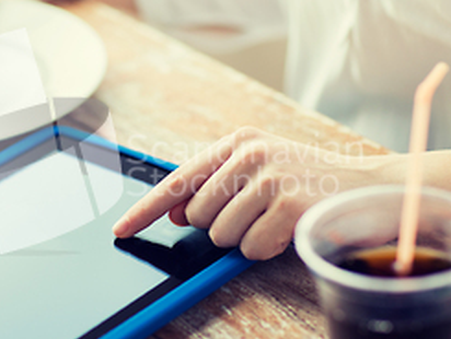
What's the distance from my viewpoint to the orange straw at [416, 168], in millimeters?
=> Seen from the camera, the orange straw at [416, 168] lies at a depth of 586 mm.
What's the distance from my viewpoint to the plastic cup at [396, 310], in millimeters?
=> Seen from the camera, the plastic cup at [396, 310] lies at a depth of 582 mm.
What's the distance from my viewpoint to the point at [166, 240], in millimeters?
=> Seen from the camera, the point at [166, 240] lies at a depth of 734 mm.
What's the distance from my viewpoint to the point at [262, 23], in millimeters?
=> Seen from the camera, the point at [262, 23] lies at a depth of 1183 mm.
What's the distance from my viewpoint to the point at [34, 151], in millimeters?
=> Seen from the camera, the point at [34, 151] lies at a depth of 827 mm.
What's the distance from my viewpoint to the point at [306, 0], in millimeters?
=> Seen from the camera, the point at [306, 0] lies at a depth of 1065 mm.
